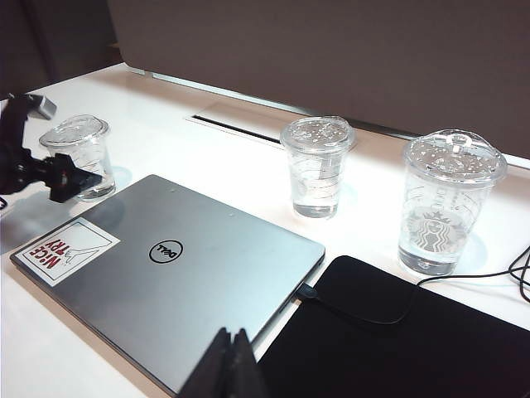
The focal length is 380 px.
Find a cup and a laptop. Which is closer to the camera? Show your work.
Cup: at (453, 166), depth ≈ 36.6 cm
Laptop: at (162, 265), depth ≈ 44.4 cm
Compare the depths: 36.6 < 44.4
Closer to the camera: cup
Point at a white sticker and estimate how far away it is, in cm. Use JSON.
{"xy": [63, 252], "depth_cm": 47.0}
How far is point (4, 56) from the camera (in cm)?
167.7
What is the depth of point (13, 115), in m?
0.455
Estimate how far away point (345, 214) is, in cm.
54.4
